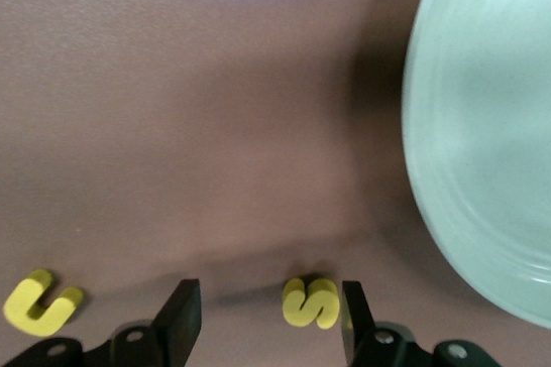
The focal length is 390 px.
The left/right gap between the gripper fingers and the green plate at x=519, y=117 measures 9.5 cm to the right.
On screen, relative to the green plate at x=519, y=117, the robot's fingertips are lower.
